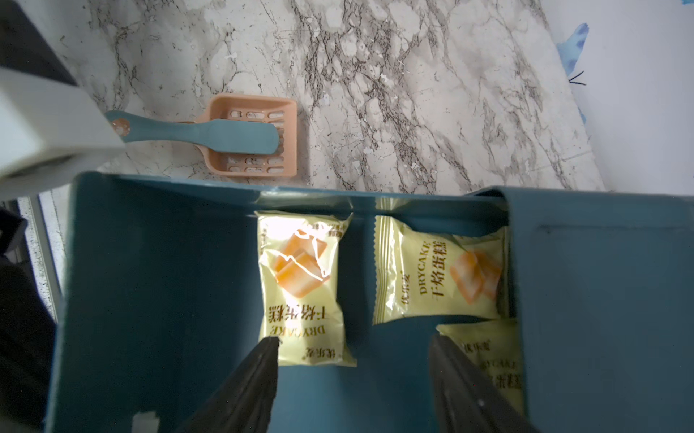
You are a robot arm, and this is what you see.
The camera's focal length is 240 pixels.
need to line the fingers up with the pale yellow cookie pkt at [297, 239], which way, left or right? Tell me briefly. Left.
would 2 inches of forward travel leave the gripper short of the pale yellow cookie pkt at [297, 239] No.
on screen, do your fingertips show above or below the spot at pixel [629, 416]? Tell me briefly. The fingertips appear above the spot at pixel [629, 416] in the photo.
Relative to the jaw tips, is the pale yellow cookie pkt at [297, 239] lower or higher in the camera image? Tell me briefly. In the camera image, the pale yellow cookie pkt at [297, 239] appears higher than the jaw tips.
